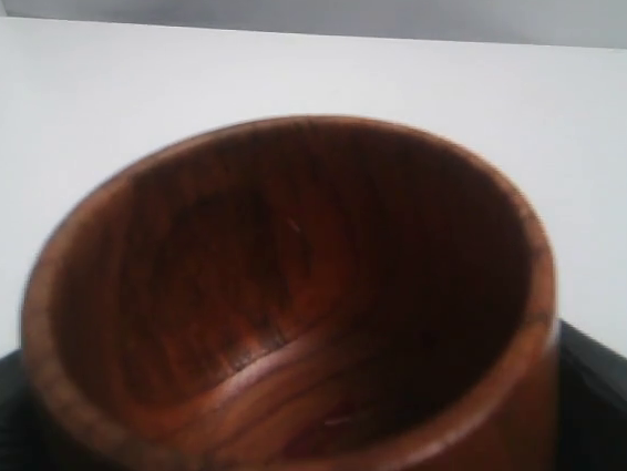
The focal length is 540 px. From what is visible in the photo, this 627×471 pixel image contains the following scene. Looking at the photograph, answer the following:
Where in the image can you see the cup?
(286,292)

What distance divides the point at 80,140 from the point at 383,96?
0.14 metres

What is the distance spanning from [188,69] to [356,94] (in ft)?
0.33

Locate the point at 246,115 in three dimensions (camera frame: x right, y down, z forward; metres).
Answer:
(-0.032, -0.057, 0.256)

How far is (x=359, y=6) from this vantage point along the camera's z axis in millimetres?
350

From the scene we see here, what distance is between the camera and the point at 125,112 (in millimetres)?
266

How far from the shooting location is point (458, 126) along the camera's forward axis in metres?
0.24

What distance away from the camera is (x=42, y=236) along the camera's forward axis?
0.20 meters

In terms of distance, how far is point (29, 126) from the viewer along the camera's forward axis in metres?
0.26

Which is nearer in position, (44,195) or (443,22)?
(44,195)

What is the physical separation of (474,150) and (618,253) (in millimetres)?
70

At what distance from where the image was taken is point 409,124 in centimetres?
24.1

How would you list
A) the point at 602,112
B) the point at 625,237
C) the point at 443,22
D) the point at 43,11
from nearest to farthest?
the point at 625,237, the point at 602,112, the point at 443,22, the point at 43,11

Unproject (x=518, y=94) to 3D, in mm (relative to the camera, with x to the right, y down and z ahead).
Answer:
(97, -66, 256)

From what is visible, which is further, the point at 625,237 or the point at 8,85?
the point at 8,85

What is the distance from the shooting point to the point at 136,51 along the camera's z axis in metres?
0.32

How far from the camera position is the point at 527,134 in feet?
0.75
